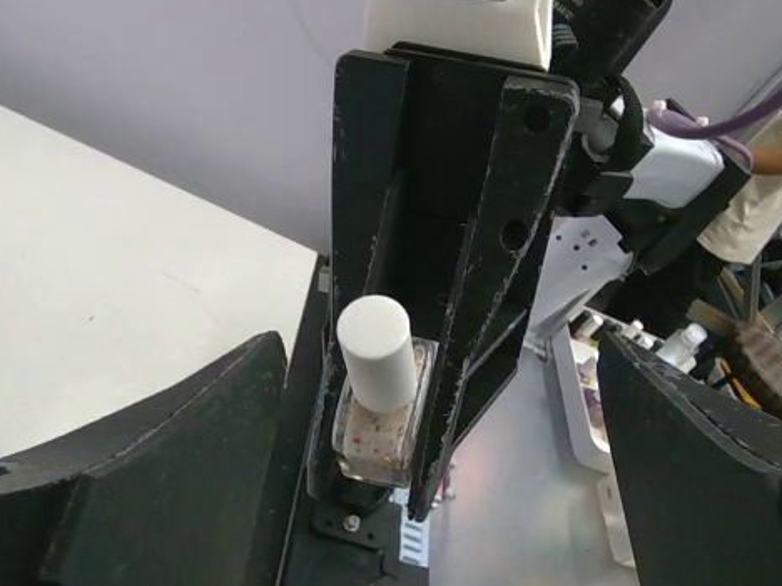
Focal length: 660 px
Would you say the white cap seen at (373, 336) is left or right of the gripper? left
